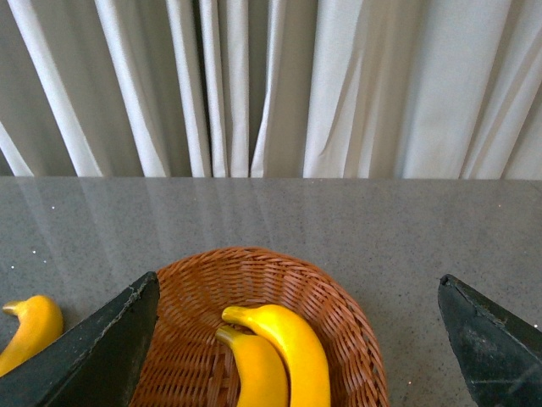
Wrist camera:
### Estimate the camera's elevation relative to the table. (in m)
0.309

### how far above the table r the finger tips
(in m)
0.235

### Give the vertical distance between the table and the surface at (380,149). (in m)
0.057

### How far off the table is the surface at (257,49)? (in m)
0.227

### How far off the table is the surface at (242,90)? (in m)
0.170

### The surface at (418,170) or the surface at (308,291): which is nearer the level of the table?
surface at (418,170)

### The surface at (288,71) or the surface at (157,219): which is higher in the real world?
surface at (288,71)

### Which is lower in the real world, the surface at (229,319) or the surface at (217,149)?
surface at (229,319)

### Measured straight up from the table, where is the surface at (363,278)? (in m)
0.000

